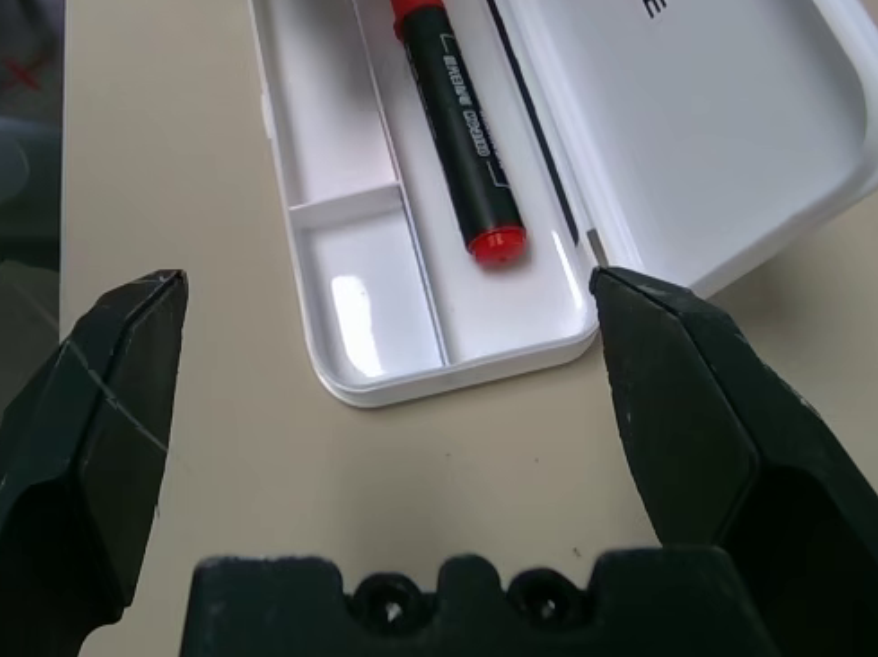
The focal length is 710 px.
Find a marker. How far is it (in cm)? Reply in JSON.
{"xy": [458, 121], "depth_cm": 22.4}
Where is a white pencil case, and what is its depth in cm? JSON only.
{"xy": [374, 306], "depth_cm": 21.6}
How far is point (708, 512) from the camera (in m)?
0.083
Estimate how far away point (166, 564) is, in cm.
19.7
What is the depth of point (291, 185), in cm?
23.8
